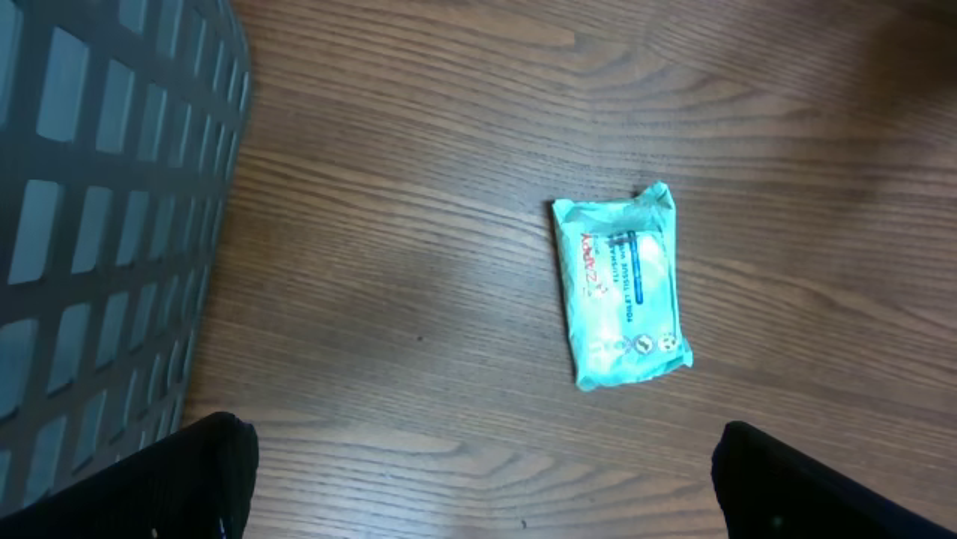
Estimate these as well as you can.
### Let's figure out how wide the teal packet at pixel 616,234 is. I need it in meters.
approximately 0.07 m

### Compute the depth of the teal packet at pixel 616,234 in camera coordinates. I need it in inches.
approximately 12 in

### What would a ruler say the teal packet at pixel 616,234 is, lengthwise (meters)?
approximately 0.12 m

